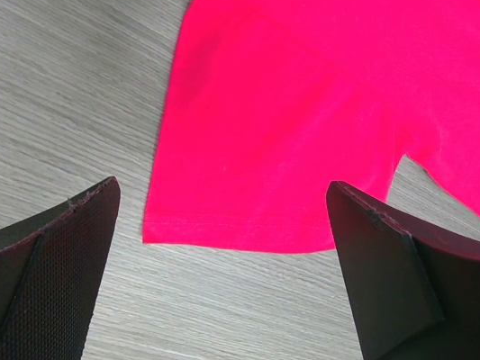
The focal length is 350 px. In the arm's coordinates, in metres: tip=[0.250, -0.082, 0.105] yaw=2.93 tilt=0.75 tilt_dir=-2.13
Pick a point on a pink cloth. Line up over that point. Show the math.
Pink cloth: pixel (339, 52)
Spot straight below the gripper: (184, 150)
Error right in the picture ≈ 0.111 m
Error up in the picture ≈ 0.066 m
Picture right, in the arm's axes = (cos(yaw), sin(yaw)) = (cos(2.93), sin(2.93)) = (-0.978, 0.210)
Picture up, in the arm's axes = (-sin(yaw), cos(yaw)) = (-0.210, -0.978)
Move = error right × picture right + error up × picture up = 0.111 × (-0.978, 0.210) + 0.066 × (-0.210, -0.978) = (-0.122, -0.041) m
Target = tip + move = (0.250, -0.082) + (-0.122, -0.041) = (0.128, -0.123) m
Distance to move = √((-0.122)² + (-0.041)²) = 0.129 m
Already lined up (within 0.02 m)? 0.129 ≥ 0.02, so no
